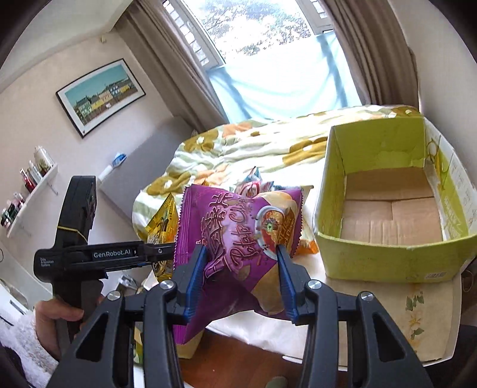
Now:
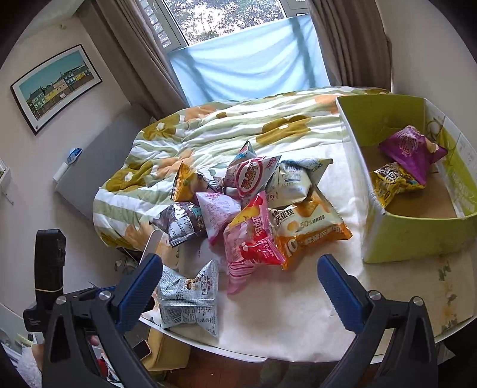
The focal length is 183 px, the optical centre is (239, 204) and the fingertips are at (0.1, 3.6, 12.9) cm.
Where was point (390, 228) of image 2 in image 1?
[326, 247]
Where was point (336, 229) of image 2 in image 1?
[303, 244]
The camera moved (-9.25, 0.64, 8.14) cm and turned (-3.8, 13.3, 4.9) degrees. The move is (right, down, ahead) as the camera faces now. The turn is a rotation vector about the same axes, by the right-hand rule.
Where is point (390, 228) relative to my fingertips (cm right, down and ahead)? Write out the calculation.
Same point in image 1: (326, 247)
Lens distortion: too large to triangulate
Estimated depth ≈ 13.1 cm
Right of the camera ≈ 14.7 cm
Down from the camera ≈ 2.3 cm
From the fingertips = (right, down, depth) - fingertips = (14.7, 2.3, 13.1) - (0.1, 3.6, 12.9) = (14.6, -1.3, 0.2) cm
Would the fingertips close on that exact spot? no
